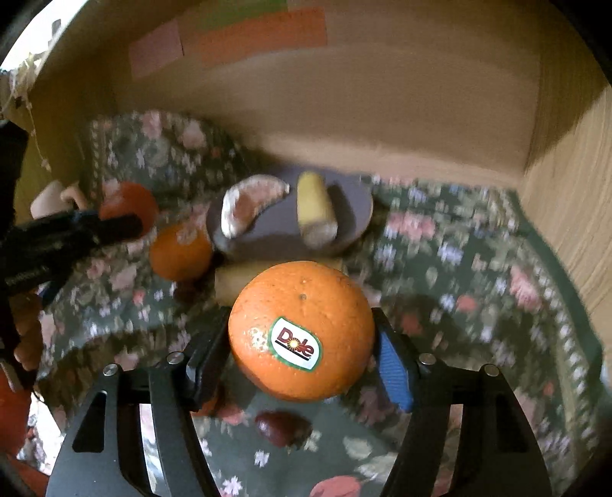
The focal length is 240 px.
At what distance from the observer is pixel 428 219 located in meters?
0.250

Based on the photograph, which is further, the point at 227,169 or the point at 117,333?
the point at 227,169

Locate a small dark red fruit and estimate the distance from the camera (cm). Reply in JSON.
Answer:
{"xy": [283, 428], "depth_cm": 11.6}

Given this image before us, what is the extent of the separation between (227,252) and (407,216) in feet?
0.674

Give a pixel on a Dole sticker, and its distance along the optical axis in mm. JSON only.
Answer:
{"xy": [300, 332], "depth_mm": 82}

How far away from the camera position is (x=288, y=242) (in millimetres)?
238

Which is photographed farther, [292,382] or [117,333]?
[117,333]

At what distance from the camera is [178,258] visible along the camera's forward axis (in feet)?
0.606

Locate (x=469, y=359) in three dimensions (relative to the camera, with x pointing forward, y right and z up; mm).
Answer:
(130, 127, -79)

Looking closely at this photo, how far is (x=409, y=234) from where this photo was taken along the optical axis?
0.236 m

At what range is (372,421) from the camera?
0.114m

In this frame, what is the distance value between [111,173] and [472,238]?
1.714 feet

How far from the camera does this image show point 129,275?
9.06 inches

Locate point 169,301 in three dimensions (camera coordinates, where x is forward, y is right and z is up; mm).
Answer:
(203, -128, -47)

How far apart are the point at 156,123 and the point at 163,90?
13.6cm

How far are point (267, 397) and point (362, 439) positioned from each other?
0.068 metres

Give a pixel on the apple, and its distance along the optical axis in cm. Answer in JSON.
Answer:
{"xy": [132, 203], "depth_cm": 13.5}

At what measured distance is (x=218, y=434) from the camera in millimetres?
115

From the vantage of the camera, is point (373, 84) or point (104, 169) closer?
point (373, 84)

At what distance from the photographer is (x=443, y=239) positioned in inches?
8.83

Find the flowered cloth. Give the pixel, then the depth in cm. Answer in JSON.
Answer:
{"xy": [459, 268], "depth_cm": 19.6}
